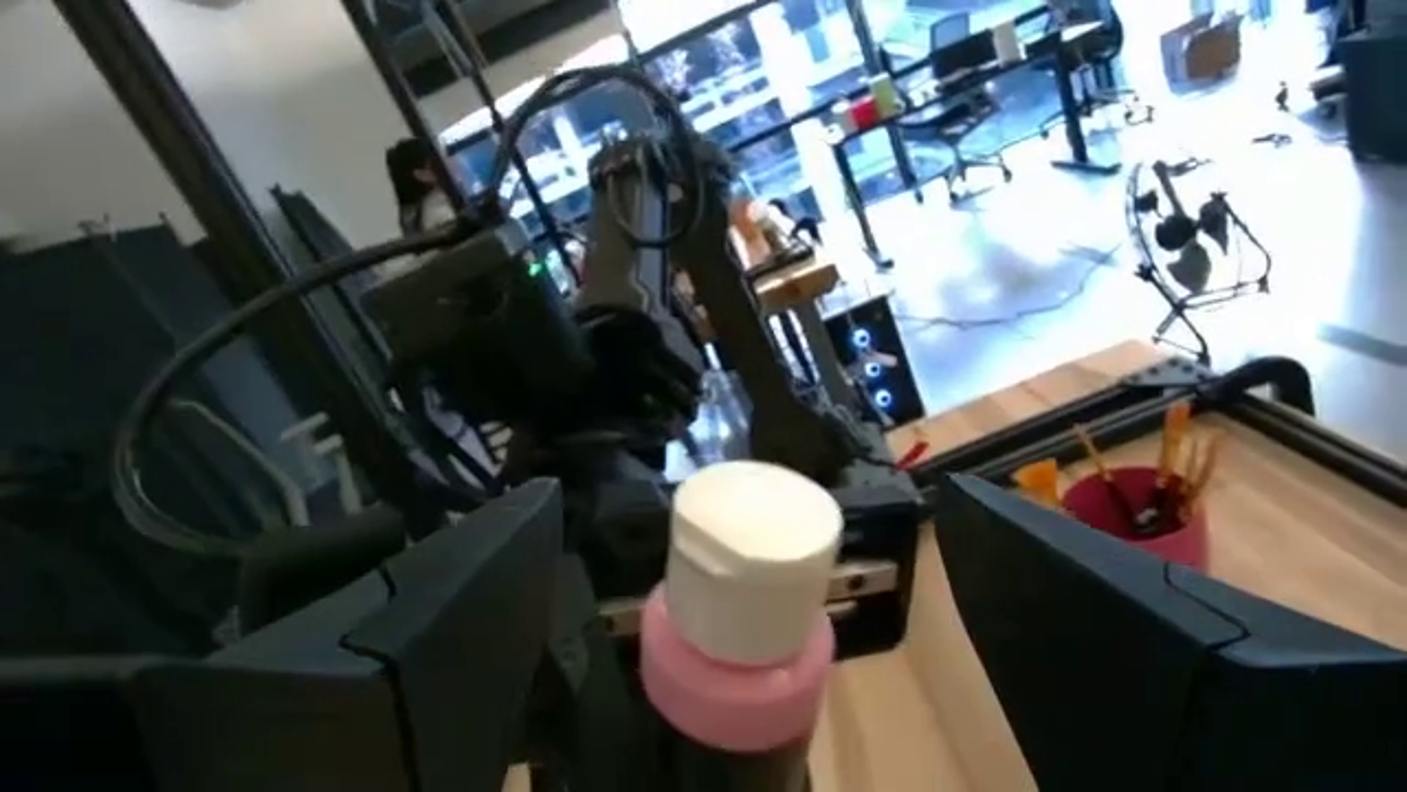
- How far away does the white cap sit from the point where this was shot, in cm? A rough figure will do.
= 11
- Report the depth value at the pink white-capped bottle. (Unit: cm) A rough figure will do.
= 10
- Please check if the white cap's width goes beyond 4.9 cm. (Y/N)
= N
